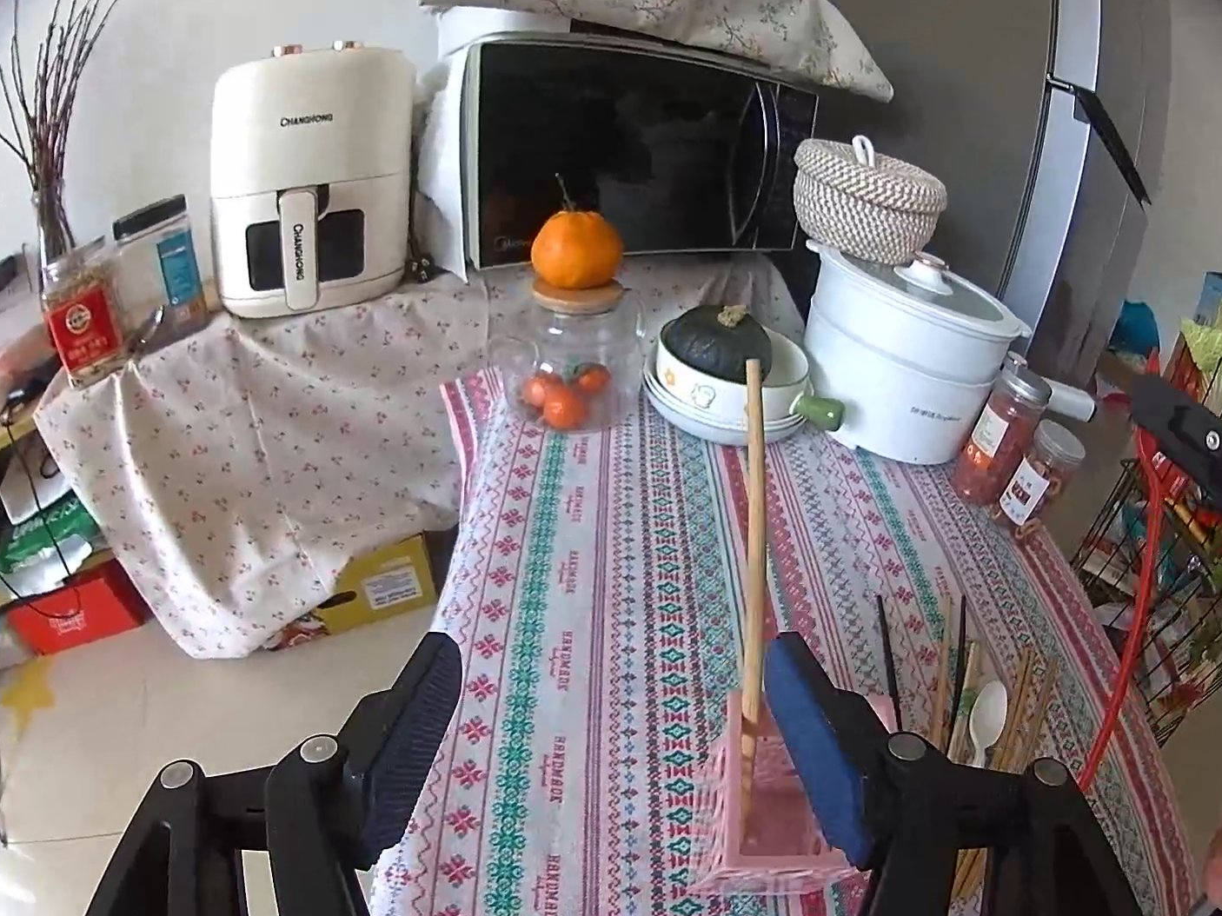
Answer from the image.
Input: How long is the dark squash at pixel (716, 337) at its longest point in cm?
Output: 10.5 cm.
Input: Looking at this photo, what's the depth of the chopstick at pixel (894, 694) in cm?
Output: 31.1 cm.
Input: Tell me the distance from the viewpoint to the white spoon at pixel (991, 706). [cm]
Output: 29.9 cm.
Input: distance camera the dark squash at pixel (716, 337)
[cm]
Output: 46.3 cm.
